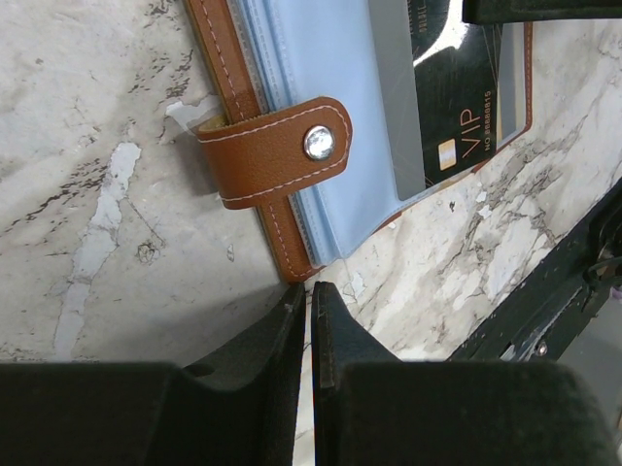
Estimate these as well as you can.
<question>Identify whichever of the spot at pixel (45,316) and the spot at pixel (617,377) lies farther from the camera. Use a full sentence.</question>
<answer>Comparing the spot at pixel (45,316) with the spot at pixel (617,377), the object at greater depth is the spot at pixel (617,377).</answer>
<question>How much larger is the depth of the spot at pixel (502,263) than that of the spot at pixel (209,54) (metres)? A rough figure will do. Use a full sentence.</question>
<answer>The spot at pixel (502,263) is farther from the camera than the spot at pixel (209,54) by 0.14 metres.</answer>
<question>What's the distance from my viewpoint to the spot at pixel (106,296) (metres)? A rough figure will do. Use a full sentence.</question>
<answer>Measured from the camera, the spot at pixel (106,296) is 0.11 metres away.</answer>
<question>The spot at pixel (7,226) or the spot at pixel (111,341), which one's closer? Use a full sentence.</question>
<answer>Of the spot at pixel (111,341) and the spot at pixel (7,226), the shallower in depth is the spot at pixel (7,226).</answer>
